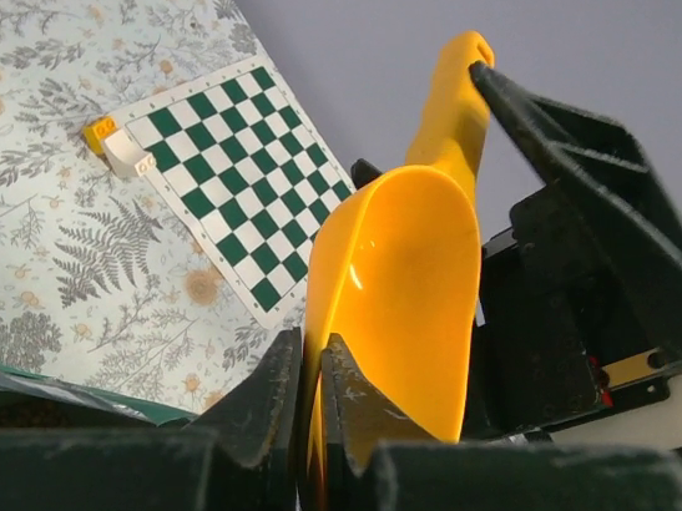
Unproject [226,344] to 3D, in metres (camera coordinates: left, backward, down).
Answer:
(0.141, -0.646, 0.109)

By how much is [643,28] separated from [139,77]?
63.1 cm

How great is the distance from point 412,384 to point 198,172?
23.57 inches

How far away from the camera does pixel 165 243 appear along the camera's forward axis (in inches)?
25.13

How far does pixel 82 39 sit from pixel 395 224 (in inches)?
25.12

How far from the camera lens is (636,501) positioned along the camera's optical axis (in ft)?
0.103

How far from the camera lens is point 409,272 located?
19.7cm

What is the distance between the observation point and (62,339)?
0.520m

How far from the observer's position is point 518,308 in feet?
0.767

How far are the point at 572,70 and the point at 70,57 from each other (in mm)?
635

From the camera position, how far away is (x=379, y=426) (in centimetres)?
8.1

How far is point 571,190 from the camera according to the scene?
0.602ft

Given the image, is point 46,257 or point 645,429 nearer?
point 645,429

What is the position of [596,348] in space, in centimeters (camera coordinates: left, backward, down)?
(-9.8, -20.9, 3.6)

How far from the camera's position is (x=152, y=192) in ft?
2.138

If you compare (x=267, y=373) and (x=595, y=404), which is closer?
(x=267, y=373)

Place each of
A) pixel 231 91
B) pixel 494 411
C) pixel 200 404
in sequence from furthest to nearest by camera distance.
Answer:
pixel 231 91
pixel 200 404
pixel 494 411
